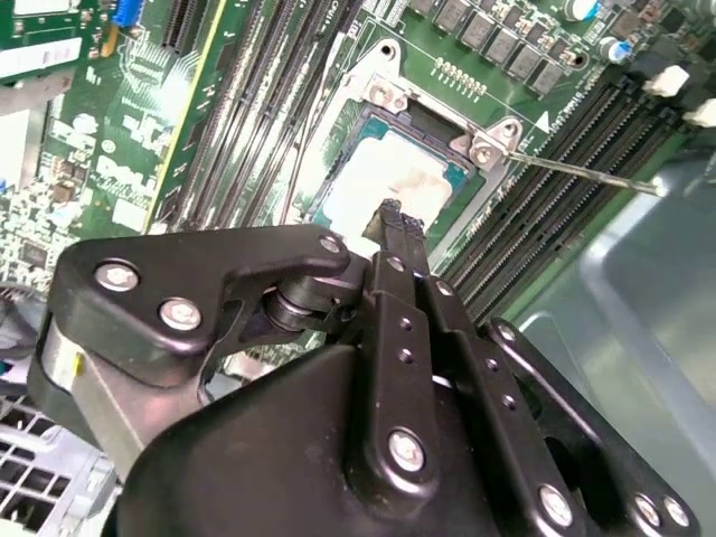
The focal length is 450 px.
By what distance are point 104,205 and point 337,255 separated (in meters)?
0.14

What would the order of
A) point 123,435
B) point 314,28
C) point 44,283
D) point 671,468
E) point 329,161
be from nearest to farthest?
point 123,435 → point 671,468 → point 314,28 → point 329,161 → point 44,283

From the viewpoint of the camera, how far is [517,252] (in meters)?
0.20

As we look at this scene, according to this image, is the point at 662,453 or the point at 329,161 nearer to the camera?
the point at 662,453

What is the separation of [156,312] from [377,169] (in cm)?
12.4

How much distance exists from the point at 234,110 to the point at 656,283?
0.563 ft

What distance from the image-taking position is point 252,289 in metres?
0.10

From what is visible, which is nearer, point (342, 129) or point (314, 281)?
point (314, 281)

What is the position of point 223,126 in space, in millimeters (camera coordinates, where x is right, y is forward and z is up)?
(-52, 174, 55)

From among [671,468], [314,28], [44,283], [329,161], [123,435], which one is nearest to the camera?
[123,435]

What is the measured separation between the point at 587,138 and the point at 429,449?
0.15 m

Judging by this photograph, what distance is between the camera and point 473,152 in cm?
17.3

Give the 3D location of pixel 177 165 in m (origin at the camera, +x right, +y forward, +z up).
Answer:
(-0.065, 0.161, 0.037)

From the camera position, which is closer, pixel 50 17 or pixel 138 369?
pixel 138 369

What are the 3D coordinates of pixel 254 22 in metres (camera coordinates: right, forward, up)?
(-0.036, 0.156, 0.086)

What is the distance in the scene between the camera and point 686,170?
0.17 metres

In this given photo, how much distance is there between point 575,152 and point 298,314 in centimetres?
13.3

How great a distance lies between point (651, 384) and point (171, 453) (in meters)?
0.15

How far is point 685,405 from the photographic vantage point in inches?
5.25

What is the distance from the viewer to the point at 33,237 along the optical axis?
0.684 ft

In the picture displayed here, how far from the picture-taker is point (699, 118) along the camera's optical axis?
0.15 metres

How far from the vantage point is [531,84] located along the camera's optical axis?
0.16 m

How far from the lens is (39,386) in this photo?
7.7cm
